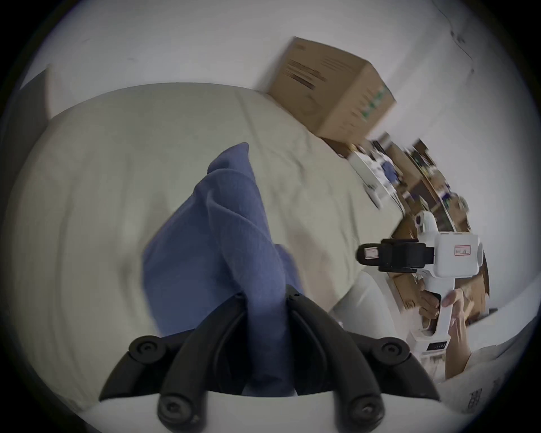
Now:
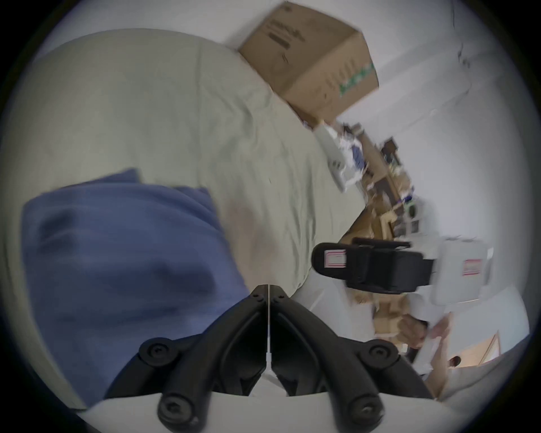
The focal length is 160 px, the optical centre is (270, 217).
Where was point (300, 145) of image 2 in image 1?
[340, 178]
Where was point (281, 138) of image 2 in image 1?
[326, 178]
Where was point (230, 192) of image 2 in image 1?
[304, 230]
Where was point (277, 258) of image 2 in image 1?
[337, 269]
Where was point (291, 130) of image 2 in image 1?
[331, 167]
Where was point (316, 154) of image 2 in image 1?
[353, 183]
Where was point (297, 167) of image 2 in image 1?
[341, 201]
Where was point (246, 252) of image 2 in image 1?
[318, 267]
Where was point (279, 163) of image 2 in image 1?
[328, 201]
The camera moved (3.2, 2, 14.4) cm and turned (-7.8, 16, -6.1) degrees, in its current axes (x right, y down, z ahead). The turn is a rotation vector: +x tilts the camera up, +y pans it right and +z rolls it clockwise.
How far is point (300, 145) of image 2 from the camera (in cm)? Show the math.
Same point in image 1: (340, 178)
Lens distortion: too large to triangulate
Depth ≈ 48.9 cm
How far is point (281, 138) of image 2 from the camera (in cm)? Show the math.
Same point in image 1: (326, 178)
Lens distortion: too large to triangulate
Depth ≈ 41.6 cm
